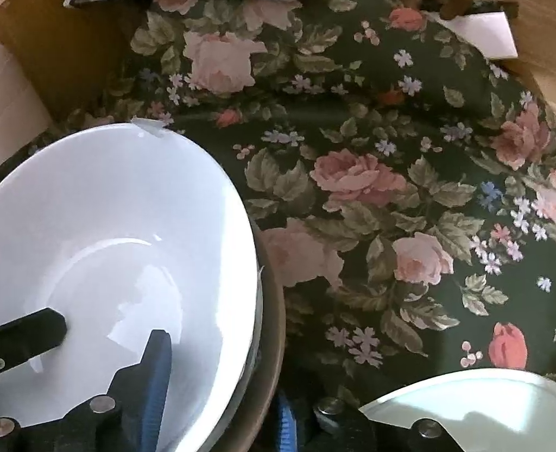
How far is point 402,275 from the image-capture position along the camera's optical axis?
167 mm

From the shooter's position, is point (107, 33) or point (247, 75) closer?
point (247, 75)

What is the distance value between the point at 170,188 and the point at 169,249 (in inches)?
1.04

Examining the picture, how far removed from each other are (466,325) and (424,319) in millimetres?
25

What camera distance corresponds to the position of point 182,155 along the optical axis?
0.112 metres

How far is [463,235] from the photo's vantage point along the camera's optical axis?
0.580 ft

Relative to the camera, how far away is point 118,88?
250mm

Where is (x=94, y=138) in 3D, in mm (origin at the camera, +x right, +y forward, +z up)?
(-73, 119, 38)

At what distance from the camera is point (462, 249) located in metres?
0.172

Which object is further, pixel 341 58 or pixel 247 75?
pixel 247 75

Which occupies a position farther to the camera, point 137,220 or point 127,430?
point 137,220

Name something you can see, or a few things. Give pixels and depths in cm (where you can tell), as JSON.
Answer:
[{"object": "dark floral tablecloth", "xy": [384, 183], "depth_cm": 20.5}, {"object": "pale green plate", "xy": [493, 444]}, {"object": "floral cloth", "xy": [411, 183], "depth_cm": 20.4}, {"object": "brown plate", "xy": [270, 336], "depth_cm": 9.2}]

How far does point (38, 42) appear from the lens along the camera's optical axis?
20.6cm

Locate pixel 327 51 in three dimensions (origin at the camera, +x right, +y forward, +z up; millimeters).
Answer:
(35, 190, 109)

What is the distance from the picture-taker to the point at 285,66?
0.204 meters

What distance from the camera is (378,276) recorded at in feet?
0.549

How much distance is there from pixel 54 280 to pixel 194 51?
177mm

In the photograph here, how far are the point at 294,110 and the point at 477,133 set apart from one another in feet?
0.467
